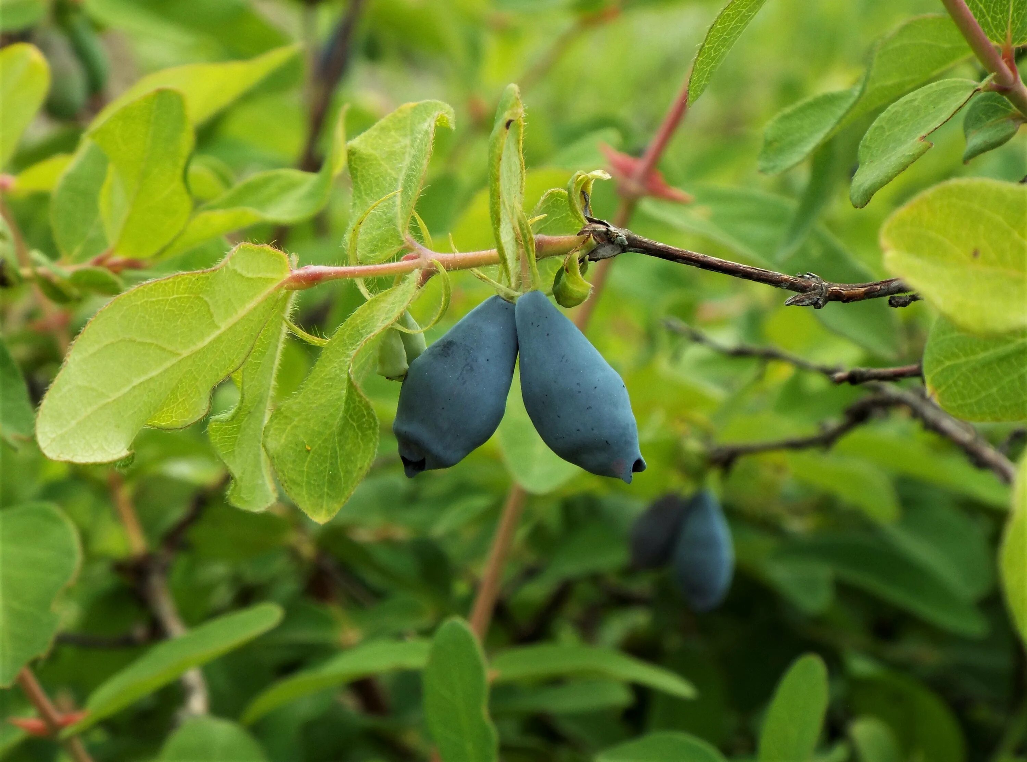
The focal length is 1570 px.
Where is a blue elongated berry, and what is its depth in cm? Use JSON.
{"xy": [574, 393], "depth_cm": 14.3}
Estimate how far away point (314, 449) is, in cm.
14.5
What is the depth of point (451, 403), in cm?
14.4
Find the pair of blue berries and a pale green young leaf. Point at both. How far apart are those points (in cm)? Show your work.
Pair of blue berries: at (546, 389), depth: about 14.4 cm
Pale green young leaf: at (157, 354), depth: about 14.1 cm
Difference across the image: about 3.5 cm
Depth difference = 14.4 - 14.1 = 0.3 cm
Distance = sqrt(difference across the image^2 + depth difference^2) = sqrt(3.5^2 + 0.3^2) = 3.5 cm
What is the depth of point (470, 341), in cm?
14.6
